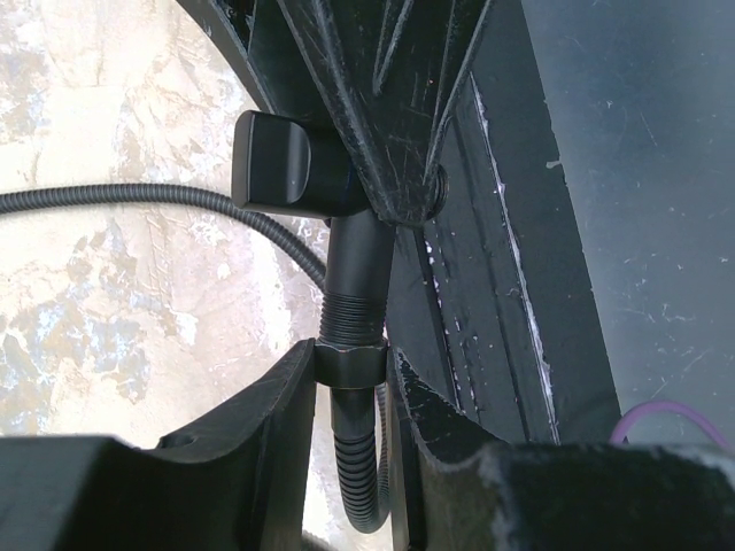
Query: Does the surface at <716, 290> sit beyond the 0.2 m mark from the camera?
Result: Yes
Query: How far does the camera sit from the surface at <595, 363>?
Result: About 31.4 cm
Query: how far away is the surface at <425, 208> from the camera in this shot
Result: About 12.3 cm
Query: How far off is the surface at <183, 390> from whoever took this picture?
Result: About 31.6 cm
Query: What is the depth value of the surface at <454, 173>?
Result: About 32.9 cm
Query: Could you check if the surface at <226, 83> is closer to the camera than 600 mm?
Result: Yes
